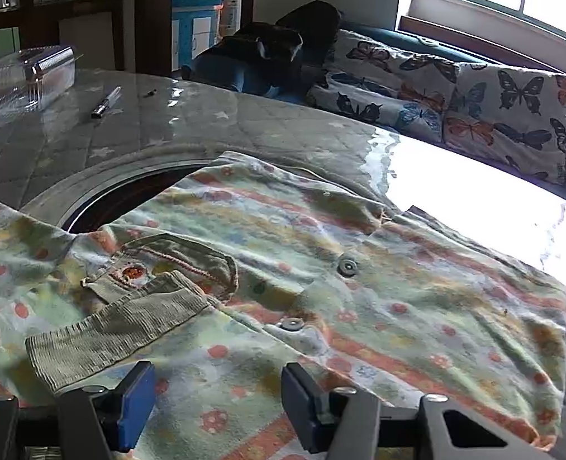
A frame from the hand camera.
the spot at pixel (443, 328) depth estimate ... 0.235 m
the spot at pixel (162, 29) distance from the spot at pixel (367, 447) ... 2.934 m
the spot at pixel (162, 29) distance from lens ... 2.510 m
the spot at pixel (195, 368) to the spot at pixel (384, 341) dist ... 0.110 m
distance from camera to the spot at pixel (195, 368) ... 0.170 m
